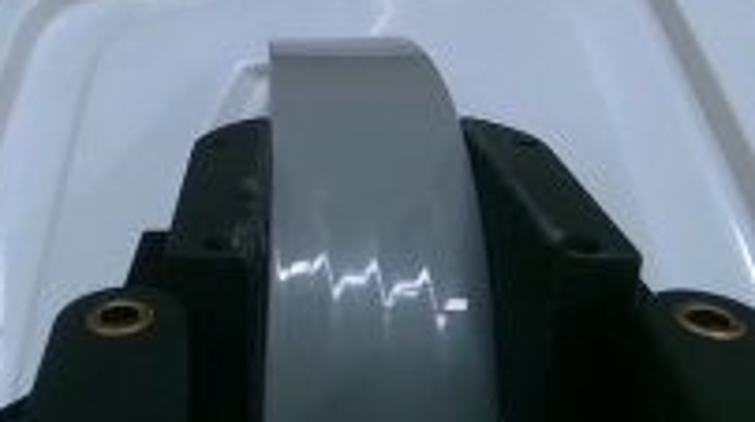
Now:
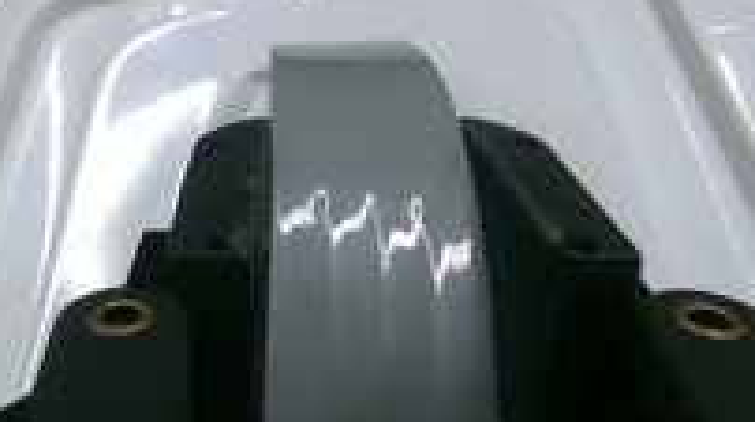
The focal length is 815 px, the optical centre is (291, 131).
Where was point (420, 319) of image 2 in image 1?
moved
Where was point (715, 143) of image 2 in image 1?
moved
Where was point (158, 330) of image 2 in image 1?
on the gripper
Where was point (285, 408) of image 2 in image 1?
moved
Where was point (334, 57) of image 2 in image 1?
moved
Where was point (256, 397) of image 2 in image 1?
on the gripper
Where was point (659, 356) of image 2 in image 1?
on the gripper
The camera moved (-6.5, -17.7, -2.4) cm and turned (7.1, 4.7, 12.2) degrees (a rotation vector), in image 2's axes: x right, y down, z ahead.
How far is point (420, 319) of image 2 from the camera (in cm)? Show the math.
Same point in image 1: it moved, so can't triangulate
Depth by eye ≈ 7.5 cm
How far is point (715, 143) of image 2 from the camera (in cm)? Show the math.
Same point in image 1: it moved, so can't triangulate
Depth by eye ≈ 12.8 cm
